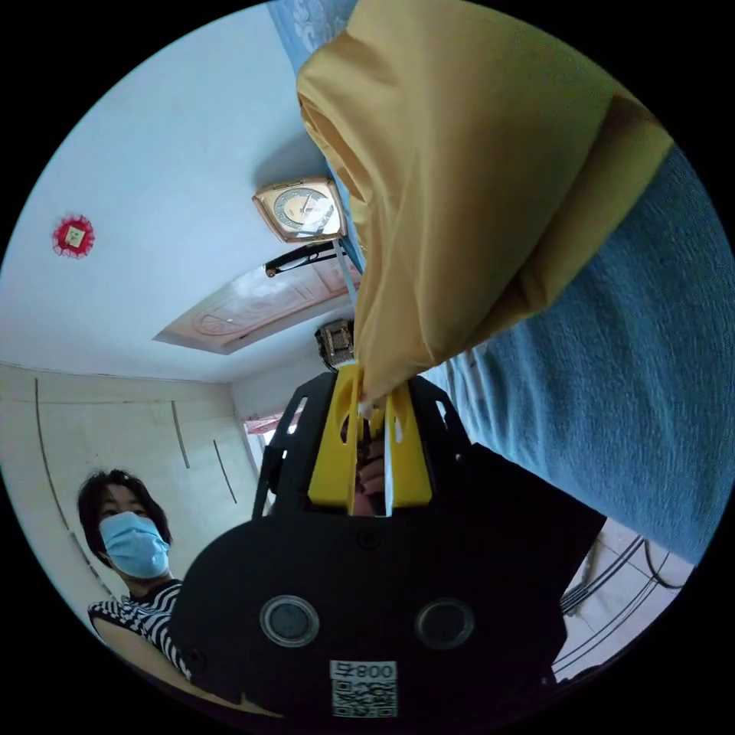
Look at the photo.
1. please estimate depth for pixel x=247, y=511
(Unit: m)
2.55m
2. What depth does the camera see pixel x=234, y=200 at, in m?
0.58m
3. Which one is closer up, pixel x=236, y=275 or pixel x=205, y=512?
pixel x=236, y=275
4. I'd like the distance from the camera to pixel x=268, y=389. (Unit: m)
3.00m
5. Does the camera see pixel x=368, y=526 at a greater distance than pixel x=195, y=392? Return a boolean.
false
